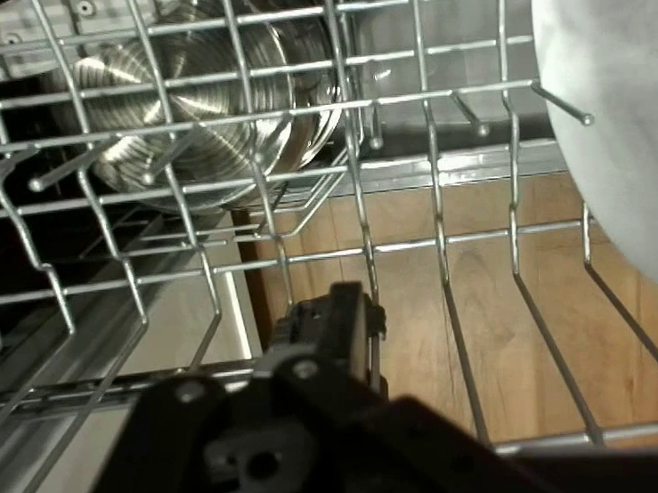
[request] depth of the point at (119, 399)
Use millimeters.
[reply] The point at (119, 399) sits about 338 mm away.
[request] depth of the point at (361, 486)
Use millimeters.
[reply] The point at (361, 486) sits about 94 mm away.
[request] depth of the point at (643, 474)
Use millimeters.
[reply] The point at (643, 474) sits about 87 mm away.
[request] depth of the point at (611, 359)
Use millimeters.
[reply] The point at (611, 359) sits about 1037 mm away.
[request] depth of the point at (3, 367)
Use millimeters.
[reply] The point at (3, 367) sits about 380 mm away.
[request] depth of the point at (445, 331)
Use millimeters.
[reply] The point at (445, 331) sits about 1032 mm away.
